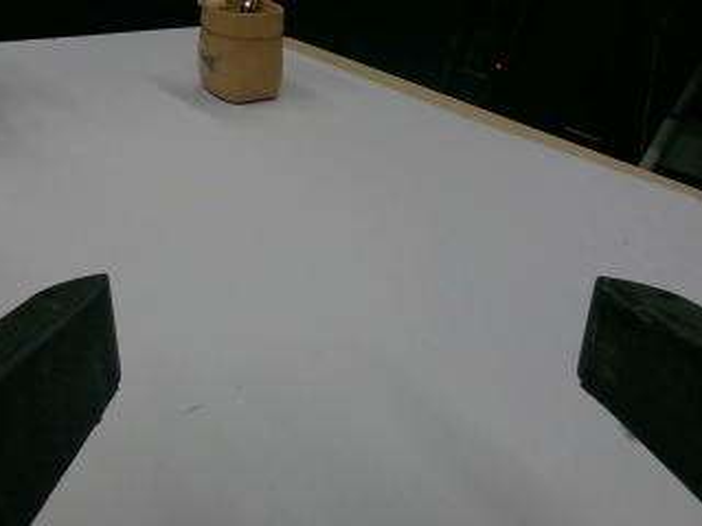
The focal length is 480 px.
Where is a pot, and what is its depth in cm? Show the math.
Position in the image: (242, 51)
Endpoints: (198, 52), (281, 52)
Size in the image = 281 - 198 = 83 px
Real size ≈ 7.6 cm
Depth = focal length · real size / size in the image = 480 · 7.6 / 83 = 44.0 cm
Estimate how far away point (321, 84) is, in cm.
50.5
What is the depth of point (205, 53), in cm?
42.8
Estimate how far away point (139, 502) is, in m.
0.149
